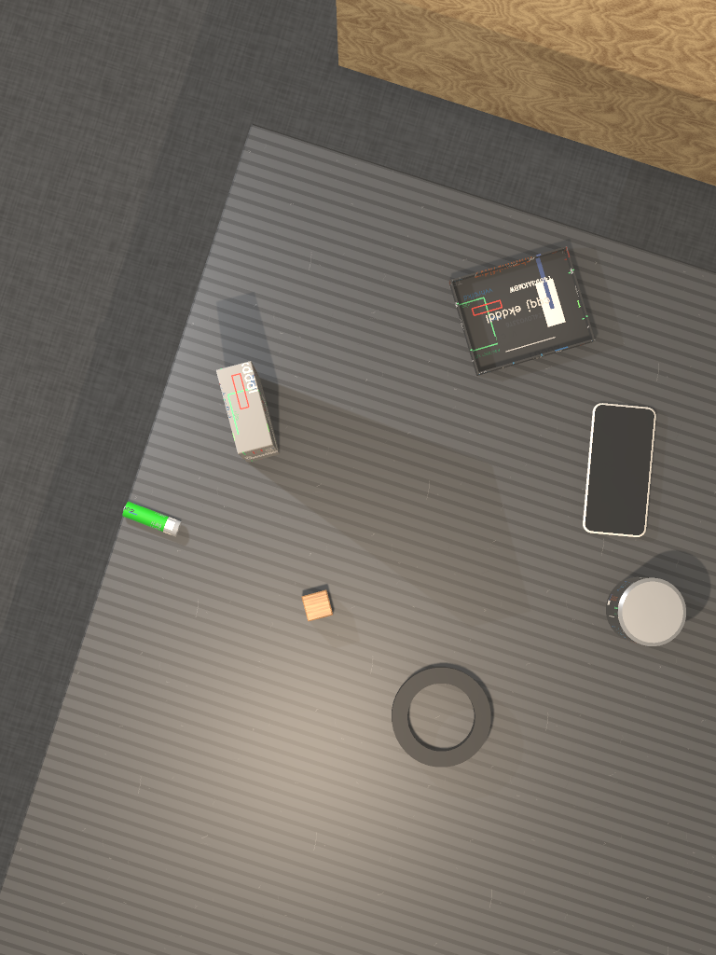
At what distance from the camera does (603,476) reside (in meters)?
2.181

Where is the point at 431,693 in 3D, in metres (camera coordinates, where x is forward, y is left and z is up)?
(2.178, -0.083, -0.244)

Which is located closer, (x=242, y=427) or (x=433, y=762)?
(x=242, y=427)

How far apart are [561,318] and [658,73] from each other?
0.613 meters

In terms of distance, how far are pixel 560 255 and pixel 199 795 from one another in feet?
2.425

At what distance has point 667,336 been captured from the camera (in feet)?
7.205

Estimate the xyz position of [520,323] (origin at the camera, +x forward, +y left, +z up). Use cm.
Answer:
(219.4, -18.6, 17.6)

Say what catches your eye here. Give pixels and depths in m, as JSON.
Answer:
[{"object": "cube", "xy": [317, 605], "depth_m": 2.154}, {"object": "phone", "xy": [619, 470], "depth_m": 2.181}]

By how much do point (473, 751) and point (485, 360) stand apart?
442mm

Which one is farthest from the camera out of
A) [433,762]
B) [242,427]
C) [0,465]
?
[0,465]

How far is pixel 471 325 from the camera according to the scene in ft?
7.196

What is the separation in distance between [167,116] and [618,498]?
1.306 meters

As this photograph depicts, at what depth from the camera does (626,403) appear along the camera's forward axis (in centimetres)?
219.3

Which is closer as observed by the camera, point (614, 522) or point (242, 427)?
point (242, 427)

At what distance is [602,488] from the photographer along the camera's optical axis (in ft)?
7.152

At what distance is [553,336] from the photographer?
219.3 centimetres

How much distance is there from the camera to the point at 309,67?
124.44 inches

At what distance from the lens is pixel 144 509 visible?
2.172 meters
